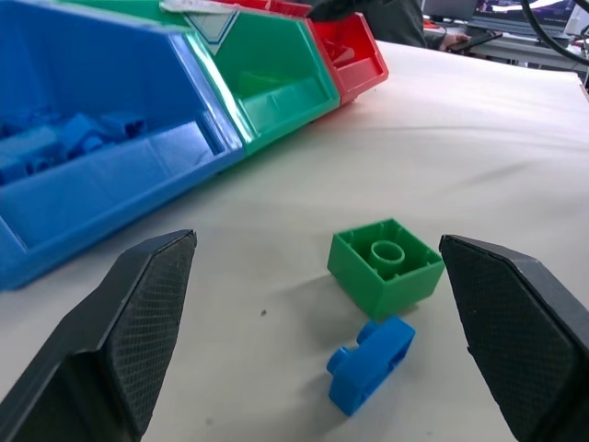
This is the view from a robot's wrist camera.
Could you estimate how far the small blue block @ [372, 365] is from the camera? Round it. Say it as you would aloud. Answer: four inches
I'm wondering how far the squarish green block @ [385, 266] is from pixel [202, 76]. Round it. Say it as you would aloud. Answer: five inches
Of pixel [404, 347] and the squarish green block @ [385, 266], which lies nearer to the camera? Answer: pixel [404, 347]
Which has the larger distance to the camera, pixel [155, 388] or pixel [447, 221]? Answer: pixel [447, 221]
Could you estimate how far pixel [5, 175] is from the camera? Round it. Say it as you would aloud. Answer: six inches
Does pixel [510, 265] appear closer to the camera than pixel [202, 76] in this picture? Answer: yes
